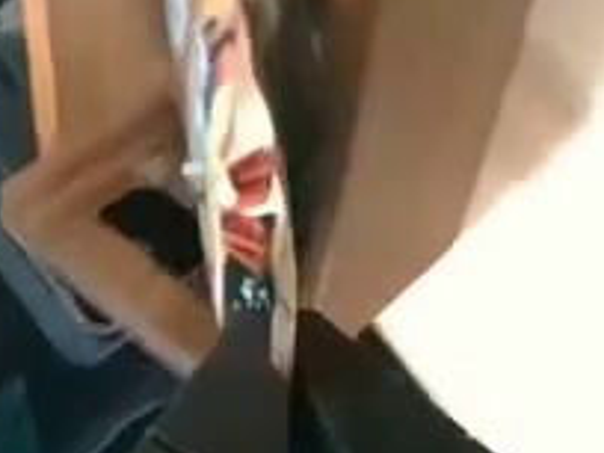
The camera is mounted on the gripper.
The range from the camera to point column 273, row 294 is 10.8 cm.
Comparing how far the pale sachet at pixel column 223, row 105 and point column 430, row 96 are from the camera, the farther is point column 430, row 96.
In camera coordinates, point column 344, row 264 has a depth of 16.2 cm.
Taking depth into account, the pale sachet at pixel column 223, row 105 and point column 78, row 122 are 9.0 cm apart.
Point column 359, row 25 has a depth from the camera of 12.7 cm.
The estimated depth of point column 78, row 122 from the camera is 19.8 cm.
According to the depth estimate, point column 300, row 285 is 16.0 cm from the camera.
